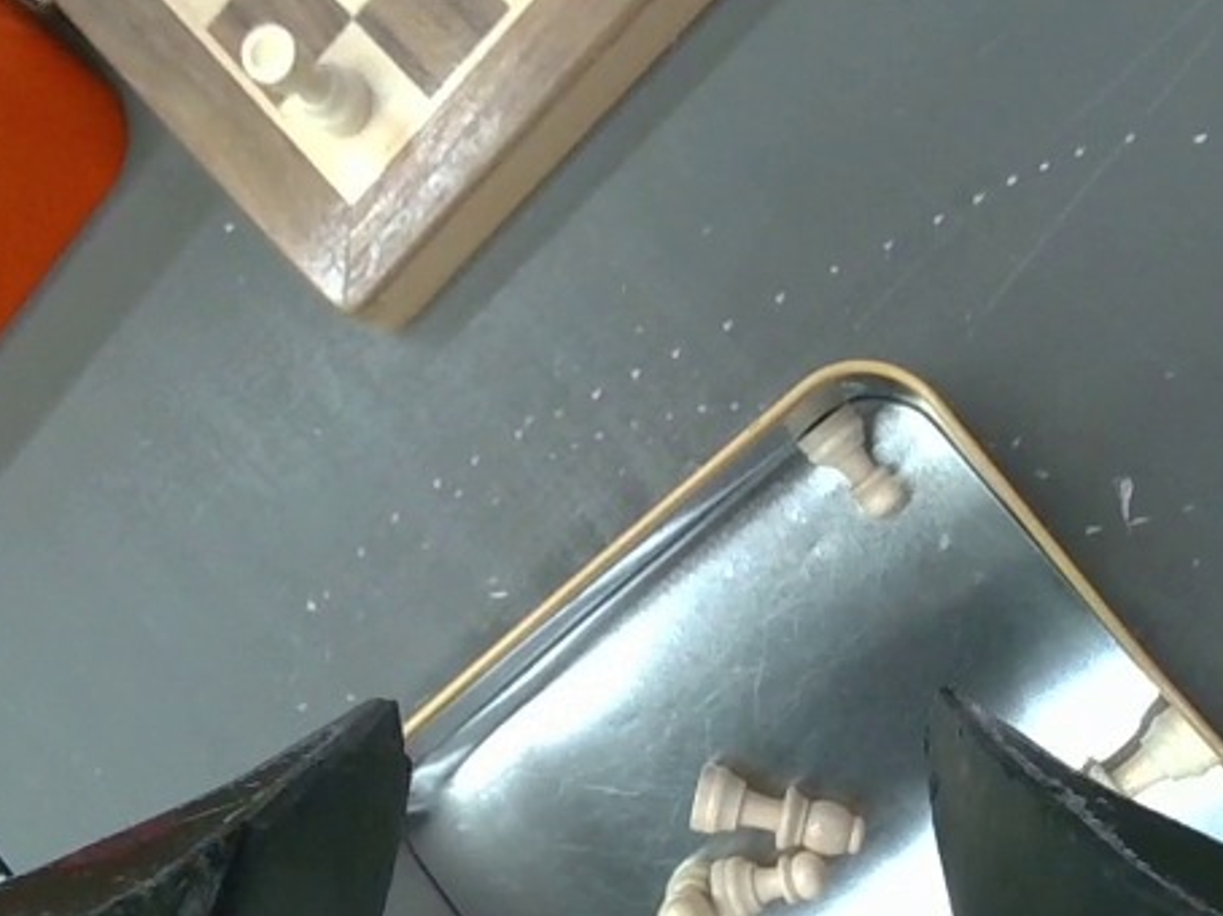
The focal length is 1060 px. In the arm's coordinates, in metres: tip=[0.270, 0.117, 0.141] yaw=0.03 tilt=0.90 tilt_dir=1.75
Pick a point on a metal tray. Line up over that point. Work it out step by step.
Metal tray: pixel (777, 629)
Going straight down, the gripper lands at: (761, 668)
Offset right in the picture ≈ 0.004 m
Offset up in the picture ≈ 0.010 m
Picture right, in the arm's axes = (cos(yaw), sin(yaw)) = (cos(0.03), sin(0.03)) = (1.000, 0.030)
Picture up, in the arm's axes = (-sin(yaw), cos(yaw)) = (-0.030, 1.000)
Move = offset right × picture right + offset up × picture up = 0.004 × (1.000, 0.030) + 0.010 × (-0.030, 1.000) = (0.004, 0.010) m
Target = tip + move = (0.270, 0.117) + (0.004, 0.010) = (0.274, 0.127) m
Distance to move = √(0.004² + 0.010²) = 0.011 m
Lined up to begin with (within 0.02 m)? 0.011 < 0.02, so yes
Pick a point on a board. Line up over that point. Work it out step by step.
Board: pixel (494, 41)
Going straight down, the gripper lands at: (761, 668)
Offset right in the picture ≈ -0.062 m
Offset up in the picture ≈ 0.153 m
Picture right, in the arm's axes = (cos(yaw), sin(yaw)) = (cos(0.03), sin(0.03)) = (1.000, 0.030)
Picture up, in the arm's axes = (-sin(yaw), cos(yaw)) = (-0.030, 1.000)
Move = offset right × picture right + offset up × picture up = -0.062 × (1.000, 0.030) + 0.153 × (-0.030, 1.000) = (-0.067, 0.151) m
Target = tip + move = (0.270, 0.117) + (-0.067, 0.151) = (0.203, 0.268) m
Distance to move = √((-0.067)² + 0.151²) = 0.165 m
Lined up to begin with (within 0.02 m)? 0.165 ≥ 0.02, so no
